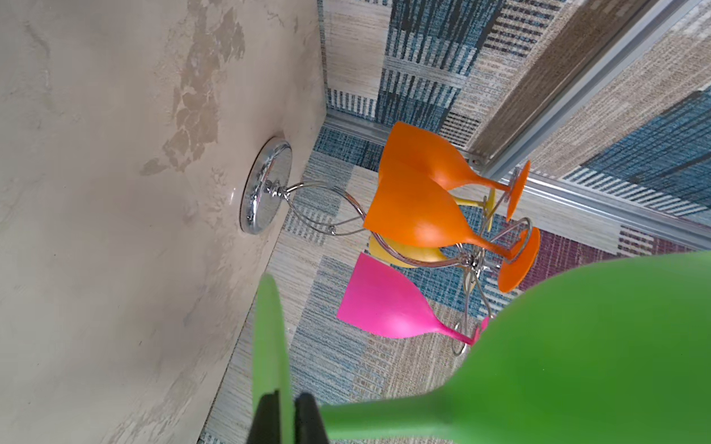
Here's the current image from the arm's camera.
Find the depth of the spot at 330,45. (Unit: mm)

701 millimeters

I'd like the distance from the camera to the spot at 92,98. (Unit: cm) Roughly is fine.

20 centimeters

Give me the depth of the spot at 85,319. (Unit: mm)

266 millimeters

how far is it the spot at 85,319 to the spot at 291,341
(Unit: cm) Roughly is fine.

60 centimeters

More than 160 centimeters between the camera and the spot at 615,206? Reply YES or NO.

NO

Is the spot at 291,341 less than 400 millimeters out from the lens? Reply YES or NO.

NO

